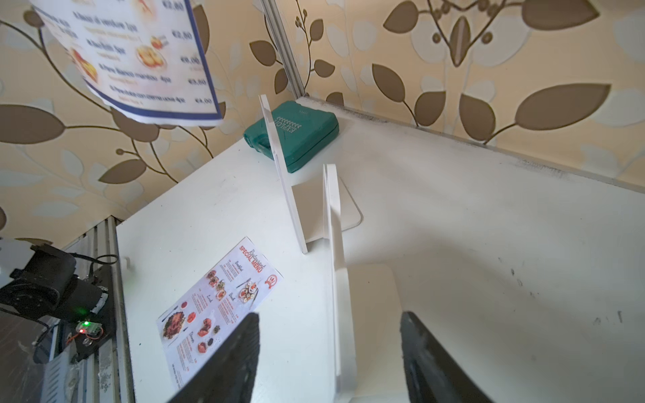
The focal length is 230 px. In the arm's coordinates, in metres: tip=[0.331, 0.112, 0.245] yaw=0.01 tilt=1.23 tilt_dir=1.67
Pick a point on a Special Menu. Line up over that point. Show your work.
Special Menu: pixel (220, 307)
Spot straight below the gripper: (346, 346)
Gap right in the image ≈ -0.262 m
Gap up in the image ≈ 0.110 m
Image right, in the arm's axes = (cos(yaw), sin(yaw)) = (cos(0.01), sin(0.01)) = (1.000, 0.010)
Image up, in the arm's axes = (-sin(yaw), cos(yaw)) = (-0.010, 1.000)
Move = gap right · image right + gap up · image up = -0.262 · (1.000, 0.010) + 0.110 · (-0.010, 1.000) = (-0.263, 0.107) m
New position = tip + move = (0.331, 0.112) + (-0.263, 0.107) = (0.068, 0.219) m
Length of the move = √((-0.263)² + 0.107²) = 0.284 m
Lined up to begin with (within 0.02 m)? 0.284 ≥ 0.02, so no
